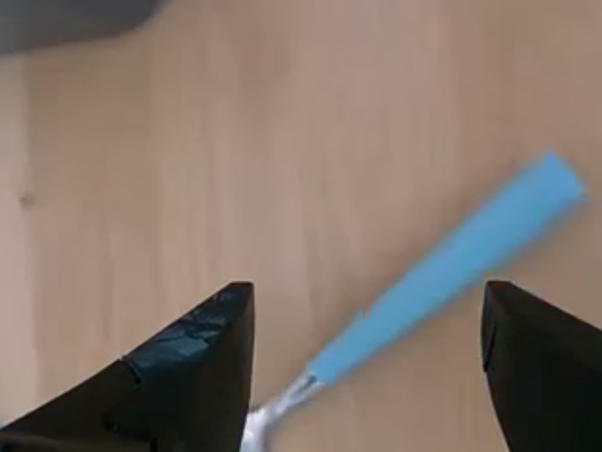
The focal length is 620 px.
Input: If the camera rolled a half turn around its lens axis, which side of the image would the light-blue handle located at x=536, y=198 be on, right or left?
Output: left
Input: Swinging the camera left or right: which one points it more at the light-blue handle?
Output: right
